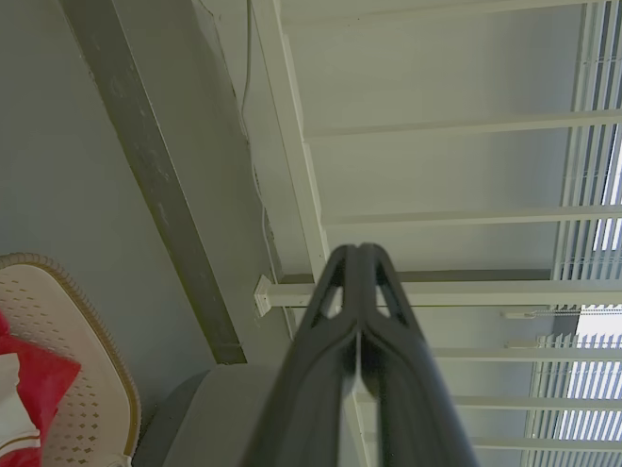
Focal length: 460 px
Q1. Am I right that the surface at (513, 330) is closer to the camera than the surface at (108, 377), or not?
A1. no

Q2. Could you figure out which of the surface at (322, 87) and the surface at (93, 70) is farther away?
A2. the surface at (322, 87)

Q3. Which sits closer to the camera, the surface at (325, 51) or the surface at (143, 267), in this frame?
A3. the surface at (143, 267)

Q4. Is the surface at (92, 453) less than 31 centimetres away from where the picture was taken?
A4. no

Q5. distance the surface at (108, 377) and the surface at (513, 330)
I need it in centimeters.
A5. about 94.2 centimetres

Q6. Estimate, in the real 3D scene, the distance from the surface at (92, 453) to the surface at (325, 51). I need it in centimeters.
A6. about 80.6 centimetres

